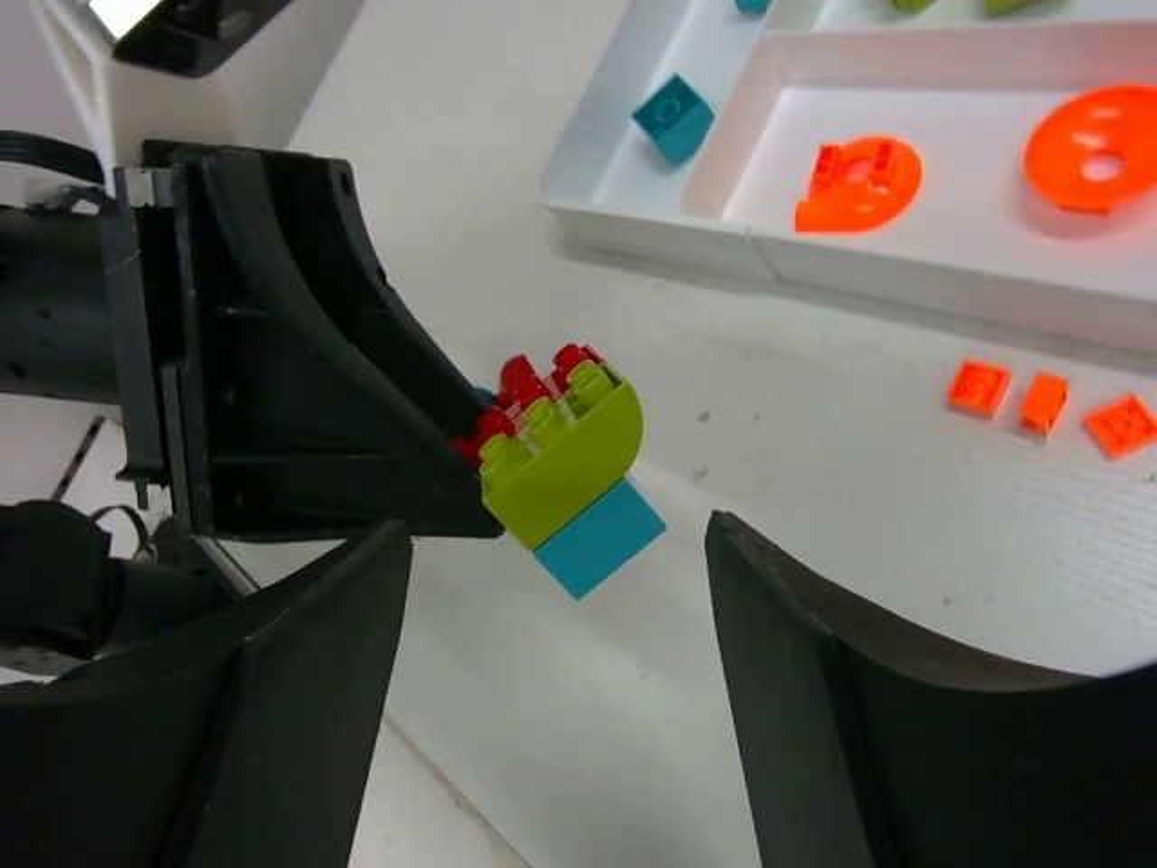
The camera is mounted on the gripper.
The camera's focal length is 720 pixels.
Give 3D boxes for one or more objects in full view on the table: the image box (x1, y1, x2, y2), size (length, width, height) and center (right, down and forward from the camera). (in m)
small orange toy brick: [1021, 374, 1068, 436]; [0.018, 0.010, 0.016]; [0.159, -0.009, 0.239] m

